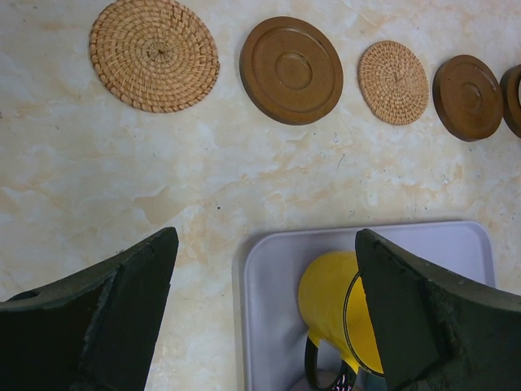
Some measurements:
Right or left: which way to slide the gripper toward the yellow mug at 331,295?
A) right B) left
A) right
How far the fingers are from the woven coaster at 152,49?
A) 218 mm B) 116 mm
A) 218 mm
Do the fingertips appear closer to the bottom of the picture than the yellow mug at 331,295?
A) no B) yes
A) no
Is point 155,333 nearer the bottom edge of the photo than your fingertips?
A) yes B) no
A) yes
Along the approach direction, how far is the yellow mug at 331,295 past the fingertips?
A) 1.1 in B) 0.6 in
B) 0.6 in
